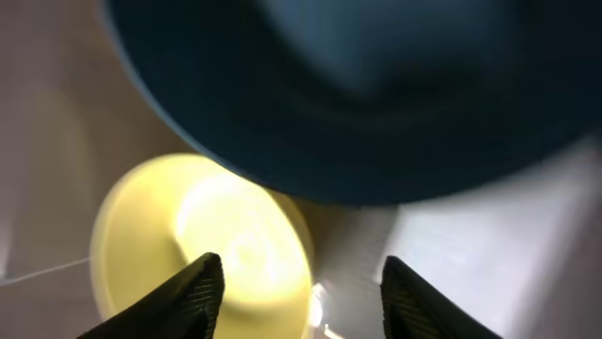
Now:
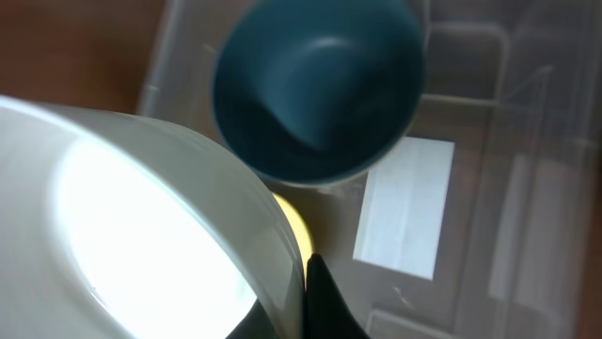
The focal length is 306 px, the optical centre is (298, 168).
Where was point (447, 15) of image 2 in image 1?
out of view
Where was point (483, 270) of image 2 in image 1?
out of view
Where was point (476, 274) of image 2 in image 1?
out of view
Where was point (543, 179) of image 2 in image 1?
out of view
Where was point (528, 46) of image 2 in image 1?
out of view
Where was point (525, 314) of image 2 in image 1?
out of view
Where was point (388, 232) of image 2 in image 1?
[455, 250]
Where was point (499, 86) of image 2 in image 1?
out of view
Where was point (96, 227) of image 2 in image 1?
out of view
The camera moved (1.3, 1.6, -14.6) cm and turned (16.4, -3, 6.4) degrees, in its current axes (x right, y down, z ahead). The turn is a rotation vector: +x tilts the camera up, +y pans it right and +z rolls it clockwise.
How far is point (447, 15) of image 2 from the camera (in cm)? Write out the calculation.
In image 1: out of view, so can't triangulate
Depth ≈ 29.2 cm
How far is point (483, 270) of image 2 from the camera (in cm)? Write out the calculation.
In image 1: out of view, so can't triangulate
Depth ≈ 25.4 cm
